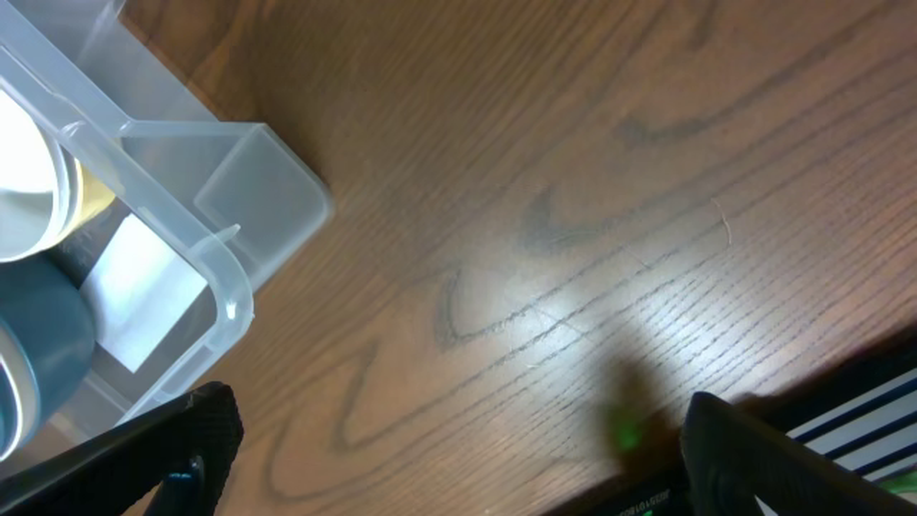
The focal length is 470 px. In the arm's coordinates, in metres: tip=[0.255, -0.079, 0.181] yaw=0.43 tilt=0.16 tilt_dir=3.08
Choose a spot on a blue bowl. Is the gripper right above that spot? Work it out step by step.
Blue bowl: pixel (29, 357)
Where the gripper would land: (504, 203)
Offset right in the image: about -0.281 m
Offset up in the image: about -0.090 m
Image right, in the arm's axes = (cos(yaw), sin(yaw)) = (cos(0.43), sin(0.43)) = (0.909, 0.417)
Image up, in the arm's axes = (-sin(yaw), cos(yaw)) = (-0.417, 0.909)
Move = offset right * image right + offset up * image up = -0.281 * (0.909, 0.417) + (-0.090) * (-0.417, 0.909) = (-0.218, -0.199) m
Target = tip + move = (0.255, -0.079) + (-0.218, -0.199) = (0.037, -0.278) m
Length of the move = sqrt((-0.218)^2 + (-0.199)^2) = 0.295 m
Lined up (within 0.02 m)? 0.295 >= 0.02, so no
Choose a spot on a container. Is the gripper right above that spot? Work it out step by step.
Container: pixel (215, 187)
Where the gripper would land: (504, 203)
Offset right in the image: about -0.185 m
Offset up in the image: about 0.005 m
Image right, in the arm's axes = (cos(yaw), sin(yaw)) = (cos(0.43), sin(0.43)) = (0.909, 0.417)
Image up, in the arm's axes = (-sin(yaw), cos(yaw)) = (-0.417, 0.909)
Move = offset right * image right + offset up * image up = -0.185 * (0.909, 0.417) + 0.005 * (-0.417, 0.909) = (-0.170, -0.073) m
Target = tip + move = (0.255, -0.079) + (-0.170, -0.073) = (0.085, -0.152) m
Length of the move = sqrt((-0.170)^2 + (-0.073)^2) = 0.185 m
Lined up (within 0.02 m)? 0.185 >= 0.02, so no
